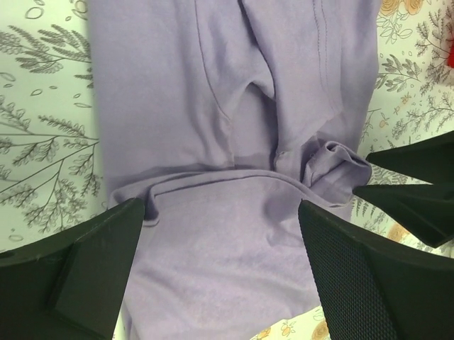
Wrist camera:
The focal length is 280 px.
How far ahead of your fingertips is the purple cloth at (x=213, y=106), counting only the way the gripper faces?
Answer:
I'd say 0.070 m.
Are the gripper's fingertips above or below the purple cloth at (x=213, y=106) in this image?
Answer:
In the image, the gripper's fingertips are below the purple cloth at (x=213, y=106).
